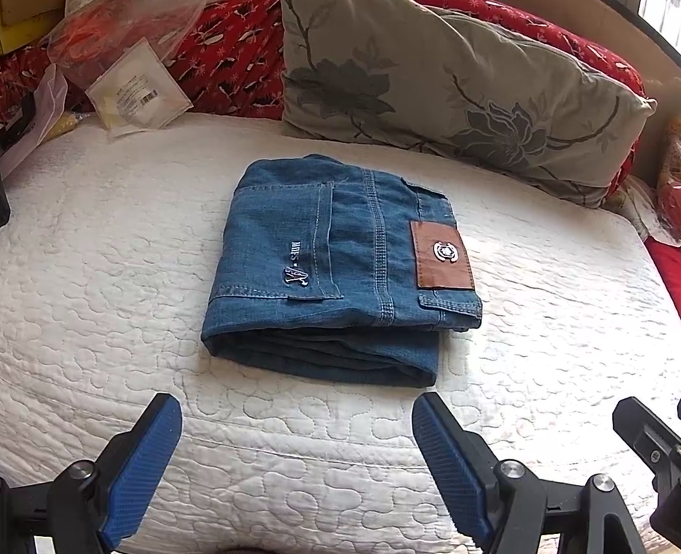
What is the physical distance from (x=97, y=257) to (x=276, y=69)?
0.451m

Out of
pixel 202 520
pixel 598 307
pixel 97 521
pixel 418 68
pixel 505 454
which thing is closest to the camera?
pixel 97 521

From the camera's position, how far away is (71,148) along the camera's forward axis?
448 millimetres

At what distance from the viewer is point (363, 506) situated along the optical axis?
215mm

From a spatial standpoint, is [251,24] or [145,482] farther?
[251,24]

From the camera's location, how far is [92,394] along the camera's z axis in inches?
8.53

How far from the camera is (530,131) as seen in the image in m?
0.486

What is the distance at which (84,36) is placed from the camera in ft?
1.455

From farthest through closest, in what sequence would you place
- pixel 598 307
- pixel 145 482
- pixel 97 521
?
pixel 598 307 > pixel 145 482 > pixel 97 521

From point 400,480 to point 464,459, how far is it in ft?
0.593

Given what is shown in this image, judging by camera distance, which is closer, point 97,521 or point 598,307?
point 97,521

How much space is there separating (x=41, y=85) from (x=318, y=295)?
0.738 meters

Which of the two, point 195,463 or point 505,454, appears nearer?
point 195,463

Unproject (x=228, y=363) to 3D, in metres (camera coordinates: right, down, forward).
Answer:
(-0.083, 0.065, 0.250)

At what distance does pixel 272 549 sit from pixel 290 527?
0.032 meters

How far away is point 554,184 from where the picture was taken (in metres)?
0.565

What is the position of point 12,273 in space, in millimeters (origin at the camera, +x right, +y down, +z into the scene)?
(-356, -12, 262)

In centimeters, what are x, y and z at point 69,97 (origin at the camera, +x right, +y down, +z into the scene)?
(-53.6, -38.8, 49.4)

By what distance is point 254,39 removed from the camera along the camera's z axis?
1.664 ft

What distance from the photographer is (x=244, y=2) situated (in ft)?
1.582

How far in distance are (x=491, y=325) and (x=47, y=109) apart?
75.2cm

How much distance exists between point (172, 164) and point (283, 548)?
46.6 centimetres

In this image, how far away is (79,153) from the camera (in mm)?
439
